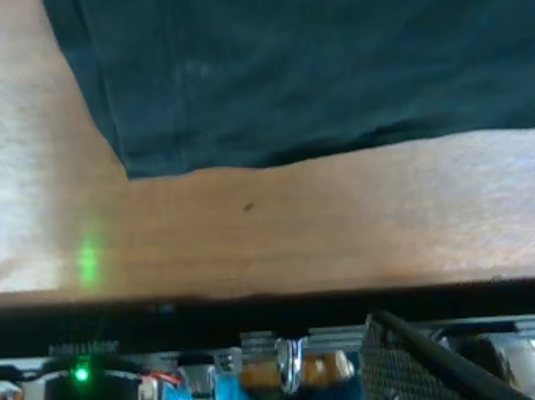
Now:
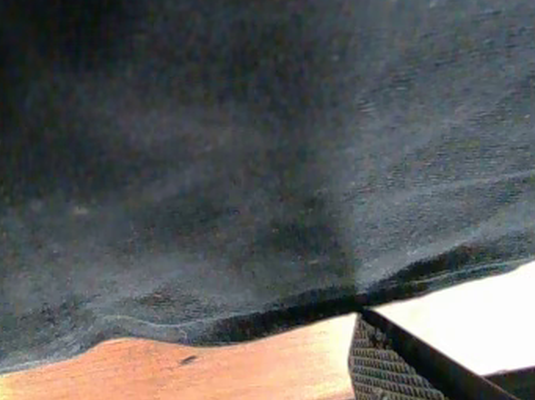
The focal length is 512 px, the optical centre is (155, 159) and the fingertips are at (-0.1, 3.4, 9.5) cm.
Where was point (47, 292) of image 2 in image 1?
[180, 123]
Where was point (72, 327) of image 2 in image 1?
[188, 149]
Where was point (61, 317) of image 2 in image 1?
[183, 141]
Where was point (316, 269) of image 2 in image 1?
[320, 124]
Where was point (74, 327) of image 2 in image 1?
[188, 150]
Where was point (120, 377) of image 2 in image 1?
[204, 211]
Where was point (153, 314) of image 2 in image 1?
[232, 146]
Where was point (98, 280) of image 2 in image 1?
[207, 121]
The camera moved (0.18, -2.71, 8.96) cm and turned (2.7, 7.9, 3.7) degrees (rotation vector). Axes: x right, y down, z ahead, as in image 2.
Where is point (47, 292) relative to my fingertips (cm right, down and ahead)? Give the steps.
Same point in image 1: (180, 123)
Lens distortion: small
Corrected for the turn = (180, 123) rotated by (-2.7, -7.9, -3.7) degrees = (108, 148)
Disparity in y = 148 - 292 = -144 px
Pixels from centre = 148 - 159 = -11 px
Depth = (focal length × move down - pixels from centre × move ahead) / disparity = (512 × (-2.71) - (-11) × 8.96) / (-144) = (-1387.52 - (-98.56)) / (-144) = -1288.96 / (-144) = 9.0 cm
Right of the camera = (x - centre x) × depth / focal length = (47 - 155) × 9.0 / 512 = -1.9 cm
Down from the camera = (y - centre y) × depth / focal length = (292 - 159) × 9.0 / 512 = 2.3 cm
From the fingertips = (right, down, depth) - fingertips = (-1.9, 2.3, 9.0) - (-0.1, 3.4, 9.5) = (-1.8, -1.1, -0.5) cm
Would closing now pinch that exact spot? maybe
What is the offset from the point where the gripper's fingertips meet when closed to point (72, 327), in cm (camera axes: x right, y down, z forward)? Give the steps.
Same point in image 1: (188, 149)
Lens distortion: small
Corrected for the turn = (188, 149) rotated by (-2.7, -7.9, -3.7) degrees = (117, 173)
Disparity in y = 173 - 327 = -154 px
Pixels from centre = 173 - 159 = 14 px
Depth = (focal length × move down - pixels from centre × move ahead) / disparity = (512 × (-2.71) - 14 × 8.96) / (-154) = (-1387.52 - 125.44) / (-154) = -1512.96 / (-154) = 9.8 cm
Right of the camera = (x - centre x) × depth / focal length = (72 - 155) × 9.8 / 512 = -1.6 cm
Down from the camera = (y - centre y) × depth / focal length = (327 - 159) × 9.8 / 512 = 3.2 cm
From the fingertips = (right, down, depth) - fingertips = (-1.6, 3.2, 9.8) - (-0.1, 3.4, 9.5) = (-1.5, -0.2, 0.3) cm
Would closing now pinch that exact spot? yes
